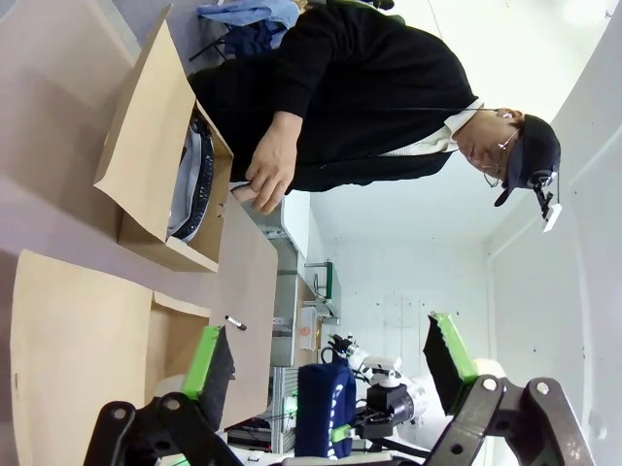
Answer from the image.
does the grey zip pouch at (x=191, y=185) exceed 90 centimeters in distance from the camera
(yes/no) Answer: No.
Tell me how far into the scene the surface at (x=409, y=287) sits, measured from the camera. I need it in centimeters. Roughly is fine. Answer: 373
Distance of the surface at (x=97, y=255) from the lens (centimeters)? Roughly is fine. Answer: 41
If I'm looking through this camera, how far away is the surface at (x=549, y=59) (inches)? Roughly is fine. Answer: 75
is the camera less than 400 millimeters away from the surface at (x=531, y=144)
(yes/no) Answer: No.
